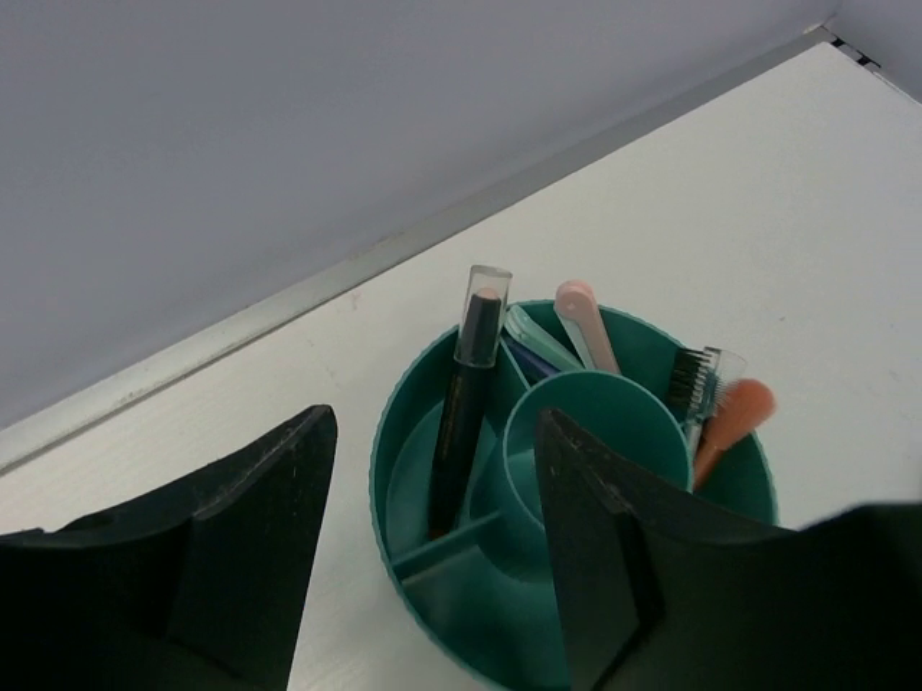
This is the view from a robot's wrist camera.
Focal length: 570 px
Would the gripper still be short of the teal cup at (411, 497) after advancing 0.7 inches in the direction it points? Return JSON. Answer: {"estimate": true}
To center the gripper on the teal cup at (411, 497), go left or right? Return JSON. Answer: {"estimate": "left"}
